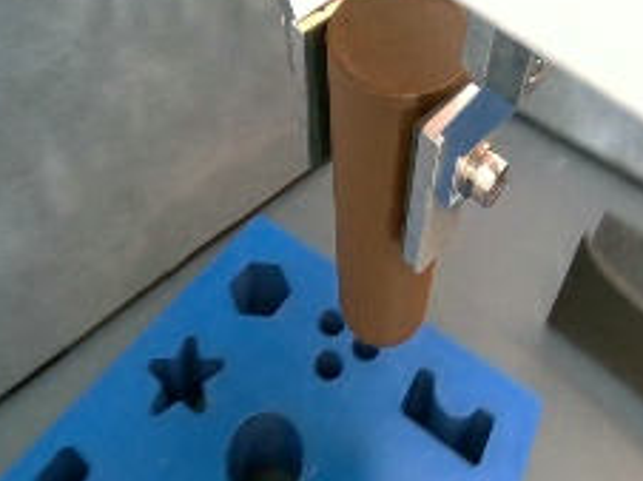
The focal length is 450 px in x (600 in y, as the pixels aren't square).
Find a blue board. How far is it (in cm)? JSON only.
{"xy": [280, 471], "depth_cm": 28.8}
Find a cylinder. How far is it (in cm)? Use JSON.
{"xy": [394, 49], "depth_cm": 12.5}
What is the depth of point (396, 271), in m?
0.163
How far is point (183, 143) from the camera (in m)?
0.390
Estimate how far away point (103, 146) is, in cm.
35.3
